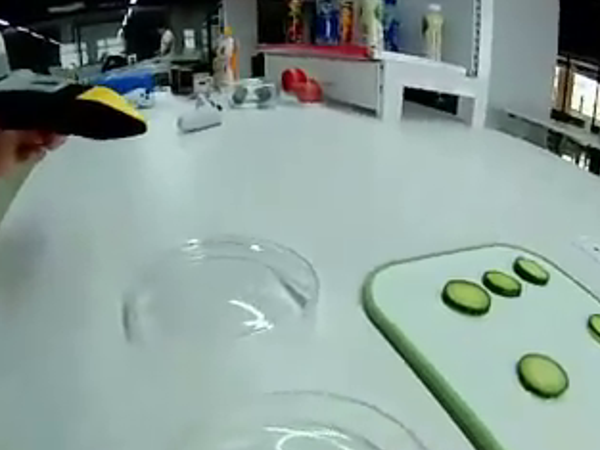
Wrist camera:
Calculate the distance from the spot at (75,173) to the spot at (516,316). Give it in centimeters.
Estimated: 51.4 cm.
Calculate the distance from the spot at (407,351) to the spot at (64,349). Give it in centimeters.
Estimated: 18.3 cm.
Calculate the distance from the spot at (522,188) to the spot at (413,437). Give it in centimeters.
Estimated: 50.8 cm.
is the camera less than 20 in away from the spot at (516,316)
Yes.
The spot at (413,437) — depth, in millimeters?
152 mm, roughly.
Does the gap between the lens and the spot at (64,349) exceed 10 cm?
Yes.
